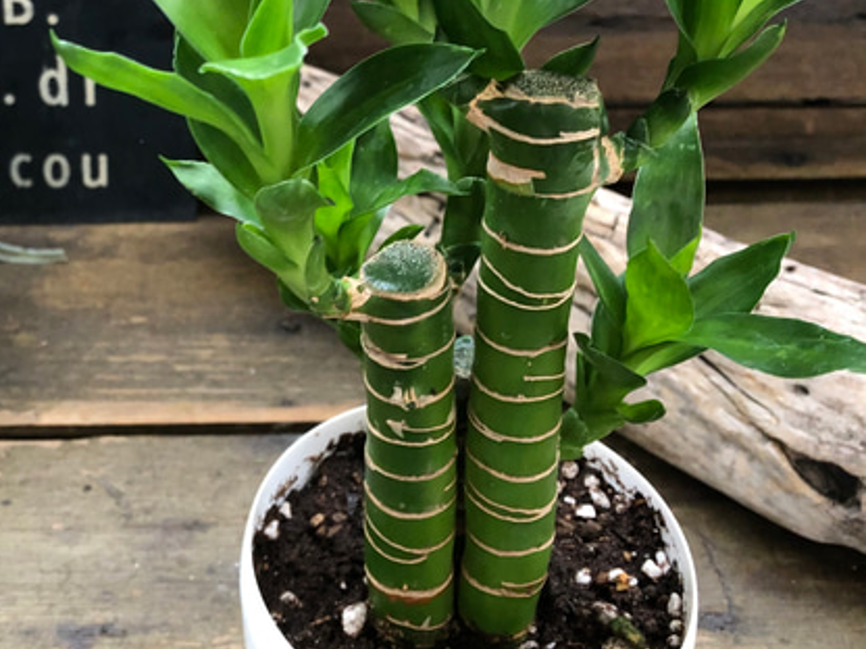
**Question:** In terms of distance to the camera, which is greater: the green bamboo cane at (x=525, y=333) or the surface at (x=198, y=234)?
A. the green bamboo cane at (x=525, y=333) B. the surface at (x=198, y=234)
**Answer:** B

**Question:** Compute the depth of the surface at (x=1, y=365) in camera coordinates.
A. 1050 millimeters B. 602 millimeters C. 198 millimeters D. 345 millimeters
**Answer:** B

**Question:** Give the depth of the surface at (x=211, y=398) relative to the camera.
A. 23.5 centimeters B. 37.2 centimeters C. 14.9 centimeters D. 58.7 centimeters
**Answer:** D

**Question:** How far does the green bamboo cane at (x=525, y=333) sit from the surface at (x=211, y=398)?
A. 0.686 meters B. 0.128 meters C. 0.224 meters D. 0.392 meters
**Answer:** C

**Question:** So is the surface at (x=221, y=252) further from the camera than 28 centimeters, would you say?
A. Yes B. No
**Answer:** A

